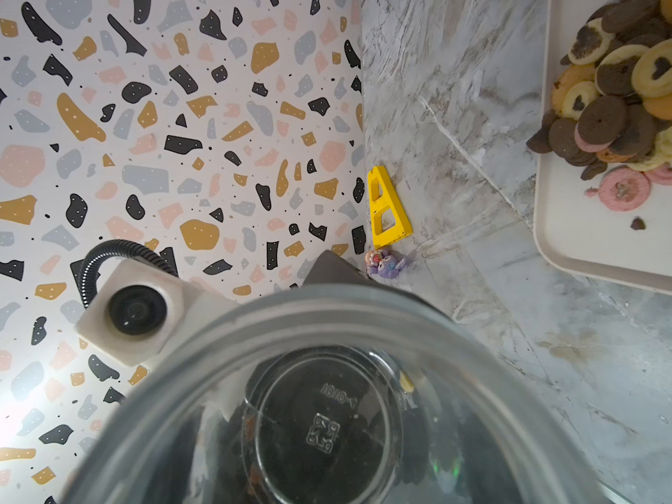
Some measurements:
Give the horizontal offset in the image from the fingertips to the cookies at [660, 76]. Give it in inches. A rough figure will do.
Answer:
Right: 8 in
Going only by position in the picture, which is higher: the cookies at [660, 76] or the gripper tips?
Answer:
The cookies at [660, 76]
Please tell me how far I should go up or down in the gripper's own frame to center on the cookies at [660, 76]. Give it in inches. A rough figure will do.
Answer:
Up: 3 in
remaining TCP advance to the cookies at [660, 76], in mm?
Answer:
161 mm
